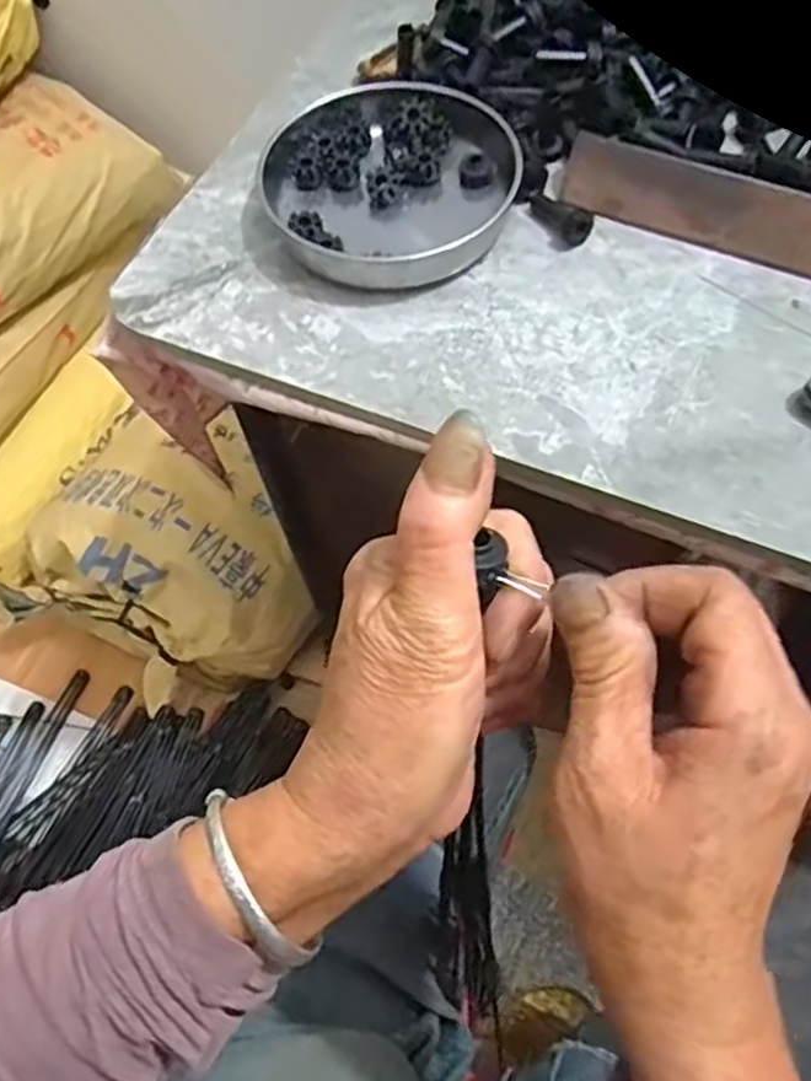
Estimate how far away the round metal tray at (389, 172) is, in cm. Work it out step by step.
Opposite edges: (256, 184), (521, 184)
Physical span ≈ 14.8 cm
Apparent span = 521 - 256 = 265 px
Focal length ≈ 790 px
Depth = focal length * physical span / apparent span = 790 * 14.8 / 265 = 44.1 cm
